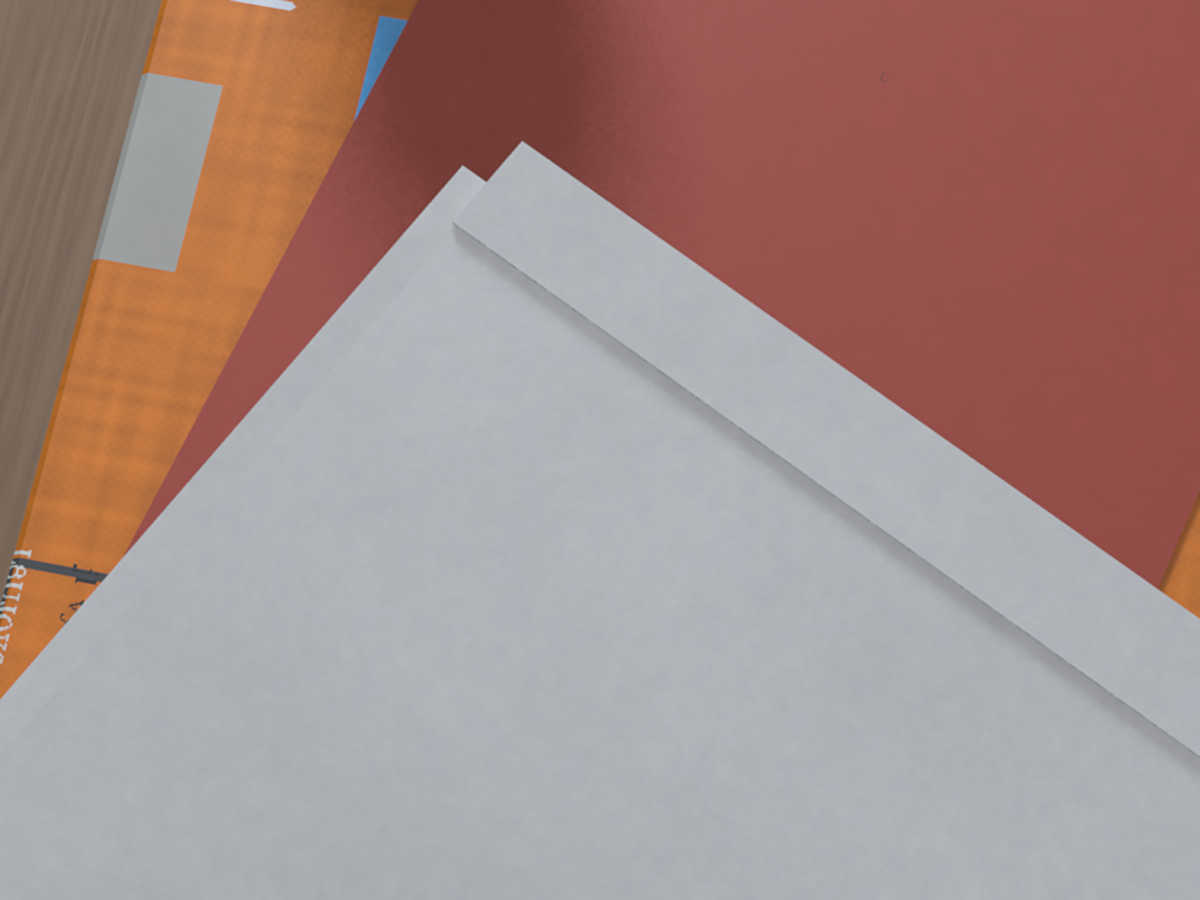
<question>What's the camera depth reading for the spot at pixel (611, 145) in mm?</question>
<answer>~956 millimetres</answer>
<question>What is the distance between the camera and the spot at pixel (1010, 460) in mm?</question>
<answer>~924 millimetres</answer>
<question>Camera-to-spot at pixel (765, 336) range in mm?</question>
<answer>~397 millimetres</answer>
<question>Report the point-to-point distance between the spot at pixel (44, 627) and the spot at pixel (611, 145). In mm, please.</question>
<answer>~191 millimetres</answer>
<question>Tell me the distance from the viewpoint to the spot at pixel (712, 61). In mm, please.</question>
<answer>~964 millimetres</answer>
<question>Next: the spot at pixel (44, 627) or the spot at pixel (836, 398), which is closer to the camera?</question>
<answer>the spot at pixel (836, 398)</answer>
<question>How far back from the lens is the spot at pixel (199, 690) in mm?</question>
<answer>~385 millimetres</answer>
